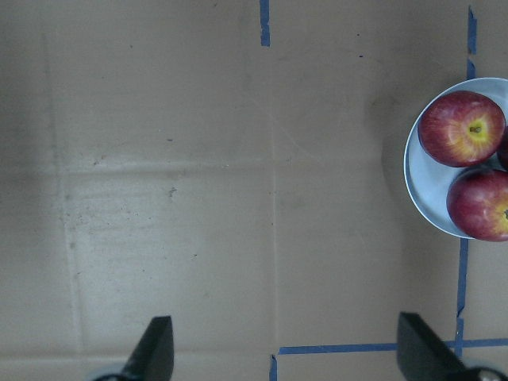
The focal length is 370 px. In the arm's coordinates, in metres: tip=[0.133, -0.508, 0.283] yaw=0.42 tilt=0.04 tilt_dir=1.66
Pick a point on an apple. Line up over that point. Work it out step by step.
Apple: at (461, 127)
Going straight down, the gripper lands at: (264, 223)
Error right in the picture ≈ 0.193 m
Error up in the picture ≈ 0.103 m
Picture right, in the arm's axes = (cos(yaw), sin(yaw)) = (cos(0.42), sin(0.42)) = (0.913, 0.408)
Picture up, in the arm's axes = (-sin(yaw), cos(yaw)) = (-0.408, 0.913)
Move = error right × picture right + error up × picture up = 0.193 × (0.913, 0.408) + 0.103 × (-0.408, 0.913) = (0.134, 0.173) m
New position = tip + move = (0.133, -0.508) + (0.134, 0.173) = (0.267, -0.335) m
Distance to move = √(0.134² + 0.173²) = 0.219 m
Already lined up (within 0.02 m)? 0.219 ≥ 0.02, so no
